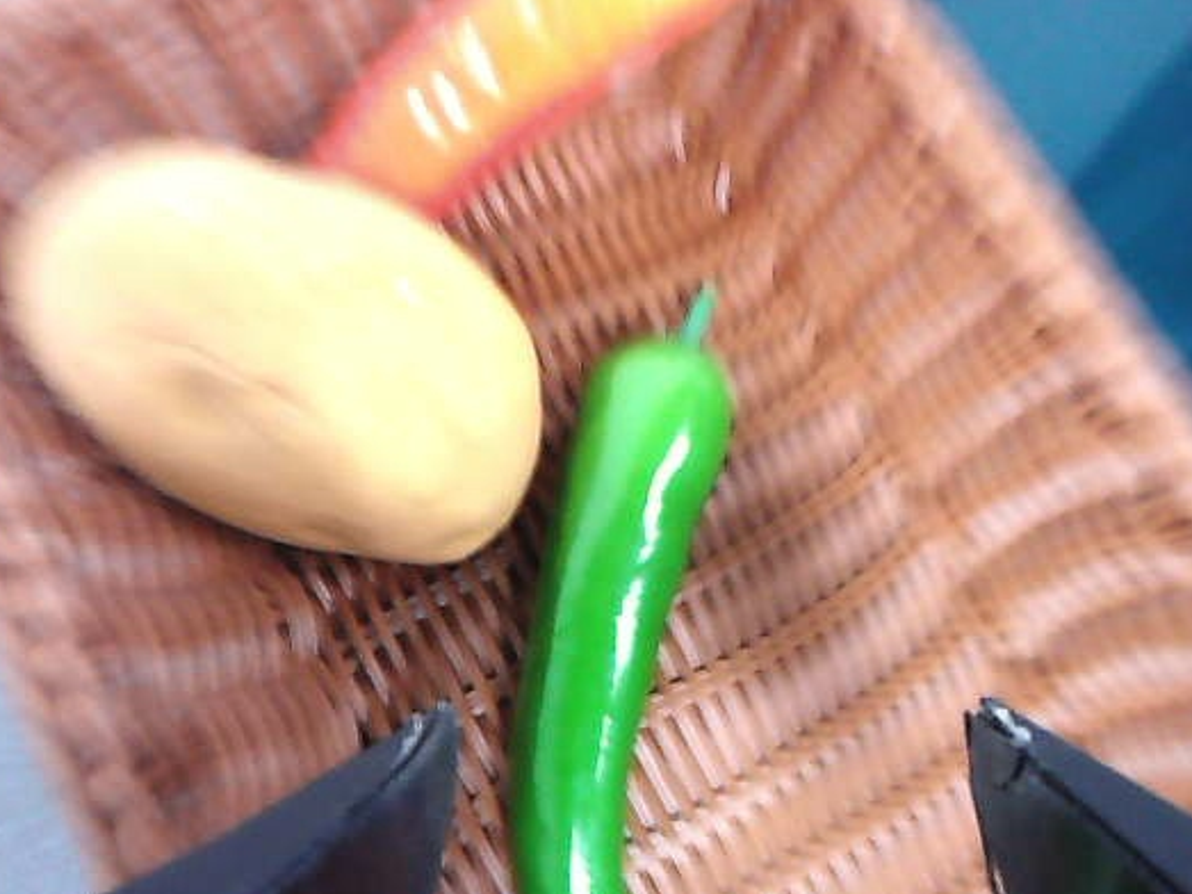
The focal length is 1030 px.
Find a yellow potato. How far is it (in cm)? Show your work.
Position in the image: (270, 356)
Endpoints: (212, 515), (339, 176)
Span in the image = √((339 - 212)² + (515 - 176)²) = 362 px
Real span ≈ 6.9 cm
Distance = focal length · real span / span in the image = 1030 · 6.9 / 362 = 19.6 cm
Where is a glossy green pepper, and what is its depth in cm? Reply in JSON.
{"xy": [611, 667], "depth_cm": 20.8}
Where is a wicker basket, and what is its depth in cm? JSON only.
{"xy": [928, 553], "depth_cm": 24.7}
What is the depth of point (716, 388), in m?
0.223
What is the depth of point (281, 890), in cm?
8.7
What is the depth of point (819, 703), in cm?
23.6
